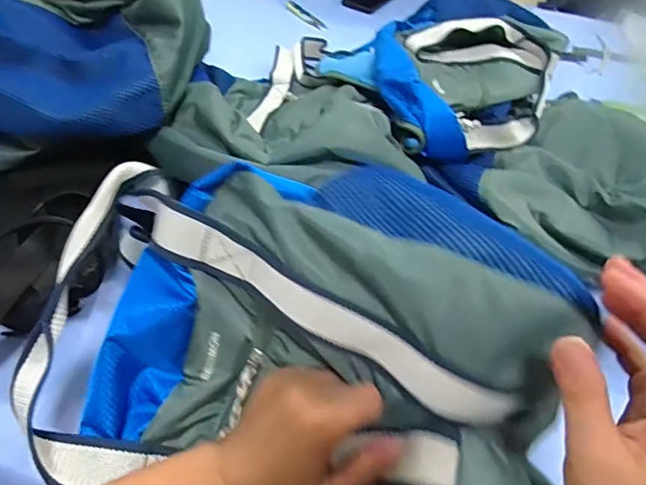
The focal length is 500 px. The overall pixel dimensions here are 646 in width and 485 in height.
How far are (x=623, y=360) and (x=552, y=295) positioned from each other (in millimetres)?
56

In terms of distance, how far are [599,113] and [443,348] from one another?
1.336 ft

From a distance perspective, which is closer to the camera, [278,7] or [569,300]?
[569,300]

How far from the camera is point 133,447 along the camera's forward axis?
340mm

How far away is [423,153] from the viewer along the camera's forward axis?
48.0cm

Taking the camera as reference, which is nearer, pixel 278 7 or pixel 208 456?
pixel 208 456

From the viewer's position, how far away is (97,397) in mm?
341

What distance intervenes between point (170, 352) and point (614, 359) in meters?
0.278

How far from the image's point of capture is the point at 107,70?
0.461 m

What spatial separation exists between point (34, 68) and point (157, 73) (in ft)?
0.377

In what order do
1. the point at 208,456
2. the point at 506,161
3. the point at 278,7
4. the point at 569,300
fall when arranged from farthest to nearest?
the point at 278,7
the point at 506,161
the point at 208,456
the point at 569,300

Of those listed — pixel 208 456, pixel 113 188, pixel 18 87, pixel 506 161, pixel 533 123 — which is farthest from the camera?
pixel 533 123

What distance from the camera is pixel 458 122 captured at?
487 mm

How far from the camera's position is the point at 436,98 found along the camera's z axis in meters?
0.483

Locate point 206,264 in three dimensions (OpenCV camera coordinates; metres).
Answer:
(-0.080, 0.015, 0.335)

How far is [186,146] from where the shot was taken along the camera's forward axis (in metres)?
0.485

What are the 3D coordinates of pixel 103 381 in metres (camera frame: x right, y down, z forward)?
(-0.154, 0.097, 0.341)

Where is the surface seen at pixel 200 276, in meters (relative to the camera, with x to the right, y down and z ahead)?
(-0.083, 0.023, 0.333)

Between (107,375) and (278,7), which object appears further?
(278,7)

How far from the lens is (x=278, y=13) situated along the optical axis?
96.8cm

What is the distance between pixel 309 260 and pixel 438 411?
11.5cm

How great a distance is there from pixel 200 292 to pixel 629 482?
0.816ft

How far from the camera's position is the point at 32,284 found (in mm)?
381
